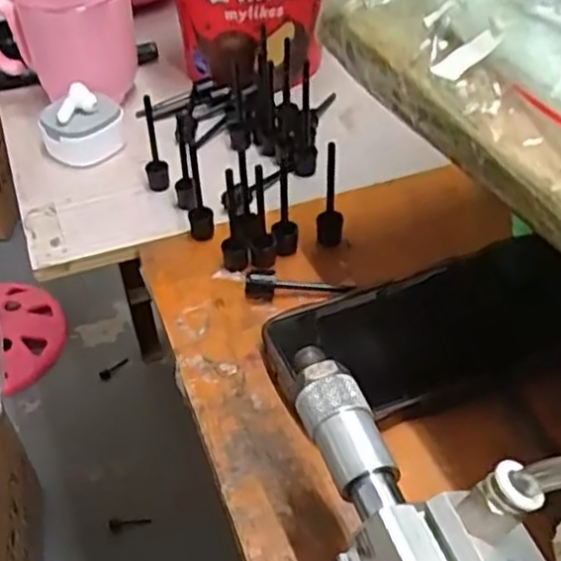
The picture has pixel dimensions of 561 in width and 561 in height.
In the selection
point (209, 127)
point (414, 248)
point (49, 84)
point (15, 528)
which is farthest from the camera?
point (15, 528)

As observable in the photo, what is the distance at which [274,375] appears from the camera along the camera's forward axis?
14.04 inches

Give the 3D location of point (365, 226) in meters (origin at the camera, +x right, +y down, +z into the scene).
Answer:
(0.049, -0.031, 0.439)

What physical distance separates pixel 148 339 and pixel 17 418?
27.3 centimetres

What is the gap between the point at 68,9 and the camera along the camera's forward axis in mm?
493

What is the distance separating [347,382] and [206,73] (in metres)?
0.358

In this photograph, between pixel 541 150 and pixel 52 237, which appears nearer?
pixel 541 150

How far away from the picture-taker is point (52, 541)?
3.626ft

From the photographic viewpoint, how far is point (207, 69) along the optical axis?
55.6cm

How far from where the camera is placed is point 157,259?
429mm

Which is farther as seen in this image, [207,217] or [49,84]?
[49,84]

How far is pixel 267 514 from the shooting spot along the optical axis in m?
0.304

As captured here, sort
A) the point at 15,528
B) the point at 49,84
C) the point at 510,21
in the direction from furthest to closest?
the point at 15,528
the point at 49,84
the point at 510,21

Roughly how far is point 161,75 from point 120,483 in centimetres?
79.8

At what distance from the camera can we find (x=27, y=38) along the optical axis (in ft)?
1.774

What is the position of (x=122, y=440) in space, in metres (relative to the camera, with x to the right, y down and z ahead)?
(-0.276, 0.279, 1.232)

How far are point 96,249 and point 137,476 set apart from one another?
0.835 metres

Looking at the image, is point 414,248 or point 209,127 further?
point 209,127

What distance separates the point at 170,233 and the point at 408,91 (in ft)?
0.639

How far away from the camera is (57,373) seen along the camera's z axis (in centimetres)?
129.1

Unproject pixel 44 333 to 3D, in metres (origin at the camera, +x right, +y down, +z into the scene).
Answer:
(-0.445, 0.100, 1.335)

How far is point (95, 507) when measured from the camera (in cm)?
114.9

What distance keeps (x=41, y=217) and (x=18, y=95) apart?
0.170m
